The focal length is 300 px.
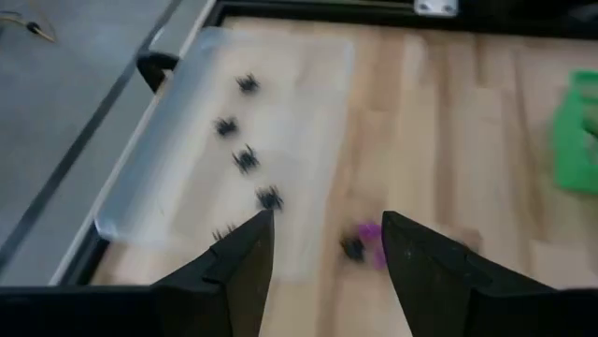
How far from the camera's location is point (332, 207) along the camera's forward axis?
1.006 feet

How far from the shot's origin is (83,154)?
4.726ft

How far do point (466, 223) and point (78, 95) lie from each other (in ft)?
6.442

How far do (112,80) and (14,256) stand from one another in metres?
0.955

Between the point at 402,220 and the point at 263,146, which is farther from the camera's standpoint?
the point at 263,146

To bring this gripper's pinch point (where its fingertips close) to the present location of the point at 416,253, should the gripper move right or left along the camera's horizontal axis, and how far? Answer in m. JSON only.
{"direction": "right", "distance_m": 0.020}

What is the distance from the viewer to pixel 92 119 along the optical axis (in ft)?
5.048

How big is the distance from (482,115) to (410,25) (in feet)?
0.536

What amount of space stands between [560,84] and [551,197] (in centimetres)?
15.1

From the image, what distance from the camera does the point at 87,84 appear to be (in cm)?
165.8

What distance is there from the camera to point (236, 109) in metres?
0.373

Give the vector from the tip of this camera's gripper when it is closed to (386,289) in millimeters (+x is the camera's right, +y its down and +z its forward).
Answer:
(65, 86, 157)

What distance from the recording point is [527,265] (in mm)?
265

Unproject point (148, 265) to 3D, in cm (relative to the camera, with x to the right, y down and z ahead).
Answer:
(-15.1, 9.3, 29.6)

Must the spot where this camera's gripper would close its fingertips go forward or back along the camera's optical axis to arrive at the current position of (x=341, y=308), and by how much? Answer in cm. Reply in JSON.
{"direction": "forward", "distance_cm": 15.4}

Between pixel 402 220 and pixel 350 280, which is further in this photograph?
pixel 350 280

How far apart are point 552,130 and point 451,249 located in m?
0.345

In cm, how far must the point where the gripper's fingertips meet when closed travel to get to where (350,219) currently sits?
19.5

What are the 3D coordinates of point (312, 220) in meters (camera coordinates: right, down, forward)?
(0.011, 0.049, 0.301)

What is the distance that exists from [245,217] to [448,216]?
0.199 metres

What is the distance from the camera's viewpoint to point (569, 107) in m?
0.285

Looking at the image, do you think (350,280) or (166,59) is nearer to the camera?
(350,280)

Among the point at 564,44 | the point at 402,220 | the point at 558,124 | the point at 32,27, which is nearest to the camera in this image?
the point at 402,220

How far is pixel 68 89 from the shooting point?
1.656 m

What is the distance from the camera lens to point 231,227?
0.998 ft

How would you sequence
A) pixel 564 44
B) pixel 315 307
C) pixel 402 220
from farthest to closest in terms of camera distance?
1. pixel 564 44
2. pixel 315 307
3. pixel 402 220

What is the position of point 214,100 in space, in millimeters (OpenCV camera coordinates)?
(-110, -89, 380)
